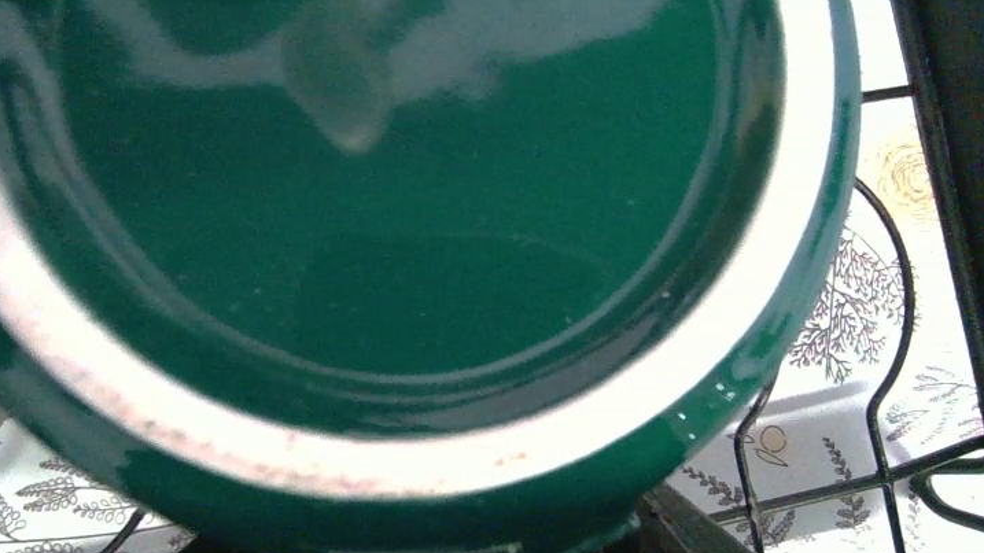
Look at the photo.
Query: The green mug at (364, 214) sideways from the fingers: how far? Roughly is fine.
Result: Left: 1 centimeter.
